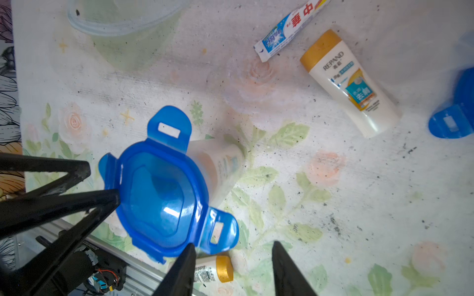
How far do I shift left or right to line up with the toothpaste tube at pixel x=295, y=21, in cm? Probably 7 cm right.
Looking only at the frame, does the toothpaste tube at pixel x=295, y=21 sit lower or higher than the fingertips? The toothpaste tube at pixel x=295, y=21 is higher in the frame.
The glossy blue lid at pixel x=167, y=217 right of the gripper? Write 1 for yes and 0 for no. 0
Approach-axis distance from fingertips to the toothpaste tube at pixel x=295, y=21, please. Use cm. Still 17 cm.
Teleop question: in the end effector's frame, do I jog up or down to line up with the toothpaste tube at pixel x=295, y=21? Go up.
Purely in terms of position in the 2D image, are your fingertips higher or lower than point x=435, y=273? The fingertips are higher in the 2D image.
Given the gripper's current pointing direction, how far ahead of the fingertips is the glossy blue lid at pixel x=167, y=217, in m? Roughly 0.02 m ahead of the tips.
